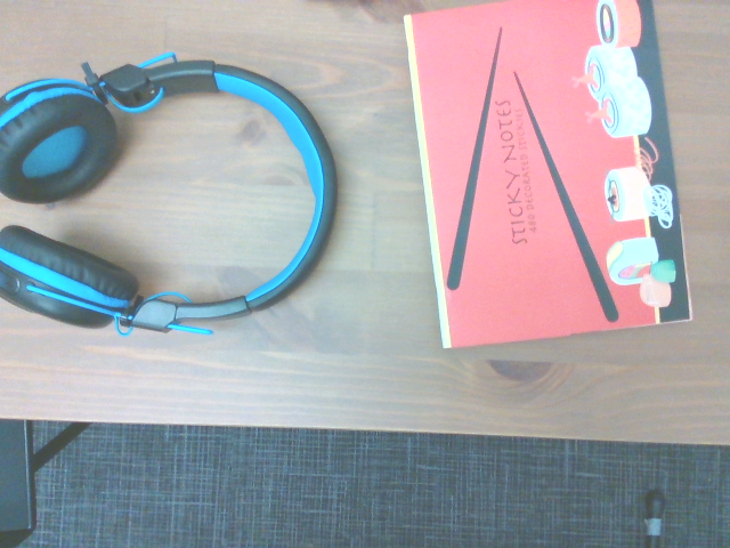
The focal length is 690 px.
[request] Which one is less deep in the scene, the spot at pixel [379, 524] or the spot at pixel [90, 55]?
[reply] The spot at pixel [90, 55]
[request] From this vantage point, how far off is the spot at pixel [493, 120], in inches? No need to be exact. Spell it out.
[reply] Fifteen inches
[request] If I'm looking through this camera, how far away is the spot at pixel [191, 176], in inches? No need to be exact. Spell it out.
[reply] Fifteen inches
